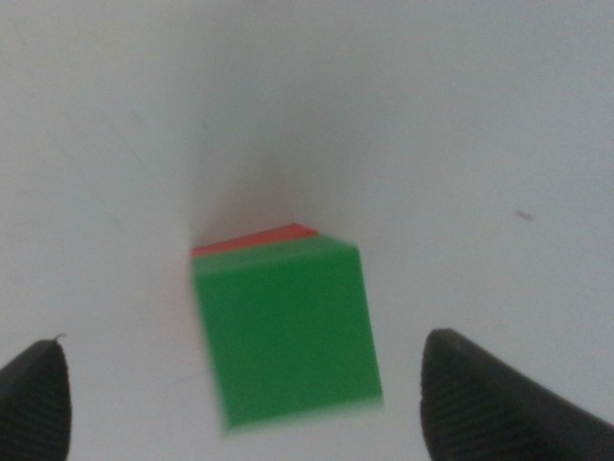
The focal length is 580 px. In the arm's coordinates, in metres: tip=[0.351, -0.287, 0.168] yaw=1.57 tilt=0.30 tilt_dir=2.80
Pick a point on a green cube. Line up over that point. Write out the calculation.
Green cube: at (280, 290)
Where the gripper would land: (204, 276)
Gap right in the image ≈ 0.017 m
Gap up in the image ≈ 0.009 m (as if seen from straight overhead; perspective puts the point's pixel below the landing spot)
Image right, in the arm's axes = (cos(yaw), sin(yaw)) = (cos(1.57), sin(1.57)) = (0.001, 1.000)
Image up, in the arm's axes = (-sin(yaw), cos(yaw)) = (-1.000, 0.001)
Move = gap right · image right + gap up · image up = 0.017 · (0.001, 1.000) + 0.009 · (-1.000, 0.001) = (-0.009, 0.017) m
Target = tip + move = (0.351, -0.287) + (-0.009, 0.017) = (0.342, -0.270) m
Length of the move = √((-0.009)² + 0.017²) = 0.019 m
Already lined up (within 0.02 m)? 0.019 < 0.02, so yes
